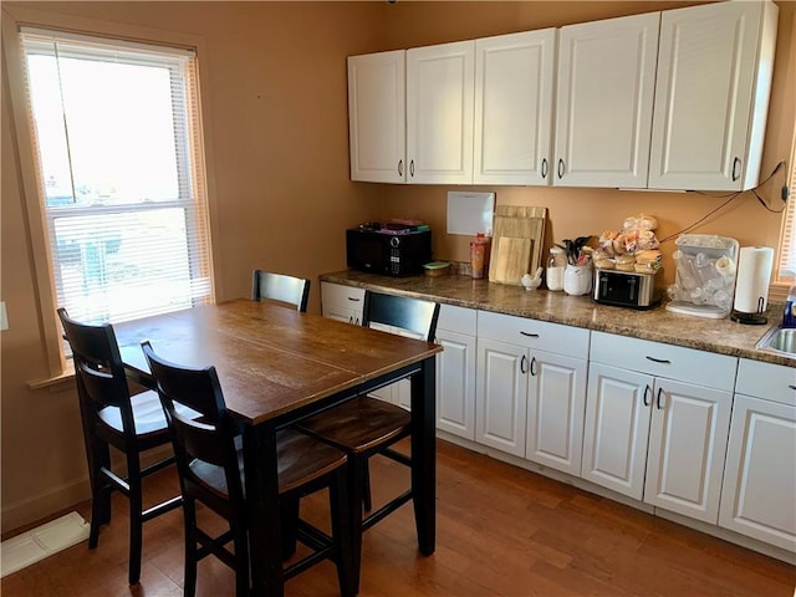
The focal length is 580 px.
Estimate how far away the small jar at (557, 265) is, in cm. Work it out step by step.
Edges: (559, 246), (553, 291)
True span ≈ 24.5 cm
Apparent span = √((559 − 553)² + (291 − 246)²) = 45 px
Distance from the camera = focal length × true span / apparent span = 580 × 24.5 / 45 = 315.8 cm
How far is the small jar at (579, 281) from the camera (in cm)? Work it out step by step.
Edges: (577, 264), (577, 296)
True span ≈ 16.0 cm
Apparent span = 296 − 264 = 32 px
Distance from the camera = focal length × true span / apparent span = 580 × 16.0 / 32 = 290.0 cm
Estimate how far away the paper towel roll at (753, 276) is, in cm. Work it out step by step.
Edges: (757, 247), (749, 314)
True span ≈ 28.1 cm
Apparent span = √((757 − 749)² + (314 − 247)²) = 67 px
Distance from the camera = focal length × true span / apparent span = 580 × 28.1 / 67 = 243.3 cm
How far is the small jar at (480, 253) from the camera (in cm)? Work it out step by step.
Edges: (480, 232), (477, 279)
True span ≈ 27.6 cm
Apparent span = √((480 − 477)² + (279 − 232)²) = 47 px
Distance from the camera = focal length × true span / apparent span = 580 × 27.6 / 47 = 340.6 cm
